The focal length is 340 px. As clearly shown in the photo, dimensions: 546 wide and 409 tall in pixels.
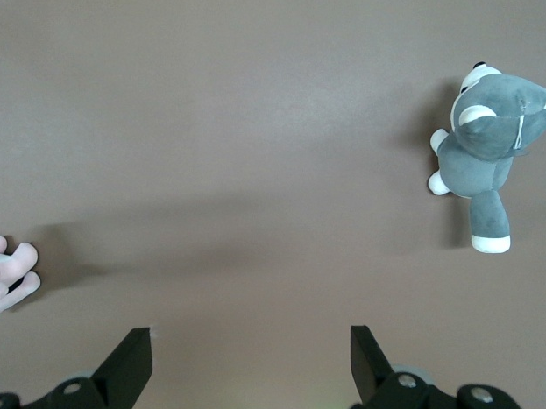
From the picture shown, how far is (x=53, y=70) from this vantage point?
1.825 ft

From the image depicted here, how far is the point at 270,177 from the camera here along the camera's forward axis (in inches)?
23.14

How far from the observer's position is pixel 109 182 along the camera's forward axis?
0.59m

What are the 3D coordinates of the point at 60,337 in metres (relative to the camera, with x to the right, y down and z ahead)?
(-0.403, 0.252, 0.633)

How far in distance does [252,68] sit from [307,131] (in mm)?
136

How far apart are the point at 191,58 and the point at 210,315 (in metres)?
0.45

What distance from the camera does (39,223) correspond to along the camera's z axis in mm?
597

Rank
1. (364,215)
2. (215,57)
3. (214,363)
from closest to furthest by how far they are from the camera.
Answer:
(215,57) → (364,215) → (214,363)

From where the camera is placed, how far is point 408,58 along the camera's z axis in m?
0.56

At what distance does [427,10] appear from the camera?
1.787 feet

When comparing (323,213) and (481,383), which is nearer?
(323,213)

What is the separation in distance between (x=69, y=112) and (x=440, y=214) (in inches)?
26.10

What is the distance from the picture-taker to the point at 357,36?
1.807 ft

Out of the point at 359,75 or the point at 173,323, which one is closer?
the point at 359,75

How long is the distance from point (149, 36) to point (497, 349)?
0.84m

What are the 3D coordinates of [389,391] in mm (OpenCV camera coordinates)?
(35, 55, 99)

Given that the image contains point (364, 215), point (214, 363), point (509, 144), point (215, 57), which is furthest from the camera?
point (214, 363)

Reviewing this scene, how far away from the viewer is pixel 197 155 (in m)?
0.58

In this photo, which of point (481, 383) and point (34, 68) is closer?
point (34, 68)

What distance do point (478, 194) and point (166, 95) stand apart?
0.52 metres

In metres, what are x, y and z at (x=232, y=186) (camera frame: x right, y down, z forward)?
(-0.070, -0.032, 0.590)

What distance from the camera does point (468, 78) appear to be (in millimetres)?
486

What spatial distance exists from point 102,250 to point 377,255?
0.50m
